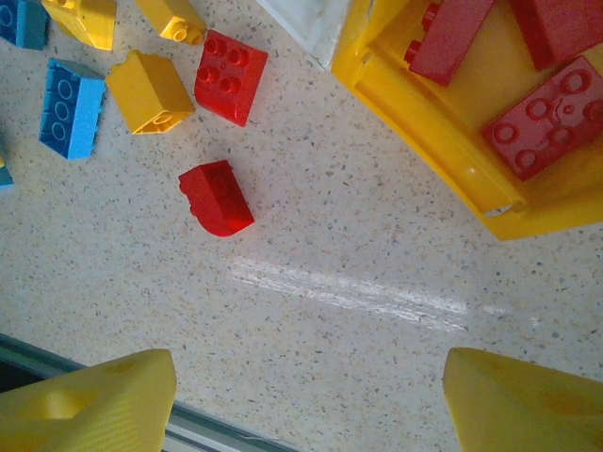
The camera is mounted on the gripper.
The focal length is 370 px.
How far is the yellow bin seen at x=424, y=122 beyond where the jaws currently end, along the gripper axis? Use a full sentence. Moving straight along its axis, the tool tip reaches the level of the yellow bin after 10.1cm.
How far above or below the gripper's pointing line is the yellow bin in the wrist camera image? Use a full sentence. Measured in the wrist cam image, the yellow bin's vertical distance from the end effector's aim line is 4.2cm up.
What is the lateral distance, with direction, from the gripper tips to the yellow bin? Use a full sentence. In the left-right direction, the yellow bin is displaced from the claw by 5.3cm right.
